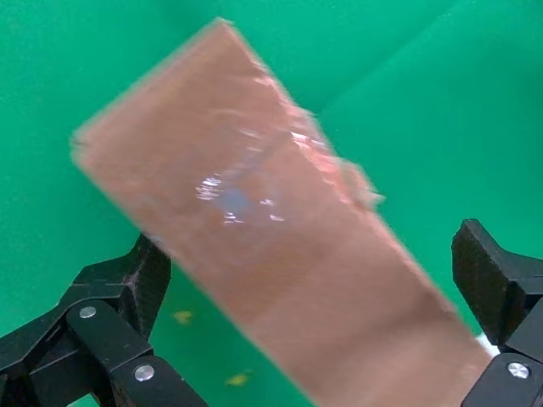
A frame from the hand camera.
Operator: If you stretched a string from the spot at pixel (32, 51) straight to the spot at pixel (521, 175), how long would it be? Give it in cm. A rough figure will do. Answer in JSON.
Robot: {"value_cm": 42}
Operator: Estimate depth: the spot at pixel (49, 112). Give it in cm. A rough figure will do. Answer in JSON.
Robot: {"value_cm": 32}
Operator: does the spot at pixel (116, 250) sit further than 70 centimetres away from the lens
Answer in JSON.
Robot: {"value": false}
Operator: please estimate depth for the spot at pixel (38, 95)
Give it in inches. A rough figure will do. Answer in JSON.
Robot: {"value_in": 12}
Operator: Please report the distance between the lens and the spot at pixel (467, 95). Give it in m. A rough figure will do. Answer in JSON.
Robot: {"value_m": 0.38}
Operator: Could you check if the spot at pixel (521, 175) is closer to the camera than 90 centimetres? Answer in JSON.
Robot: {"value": true}
